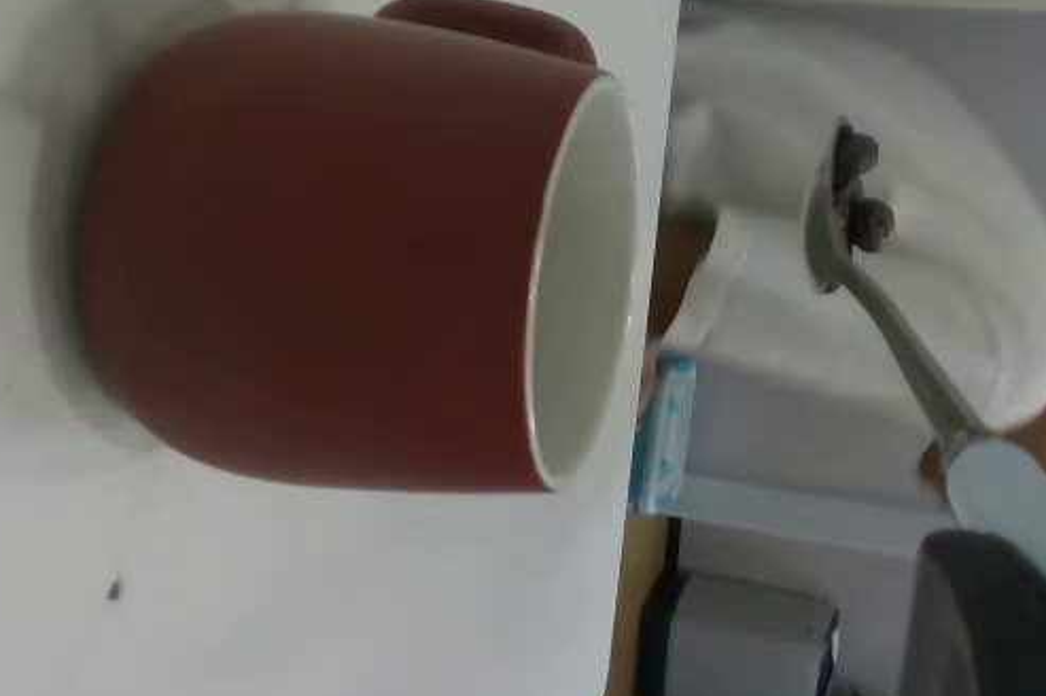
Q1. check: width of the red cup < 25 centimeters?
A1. yes

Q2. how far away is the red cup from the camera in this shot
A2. around 21.4 centimeters

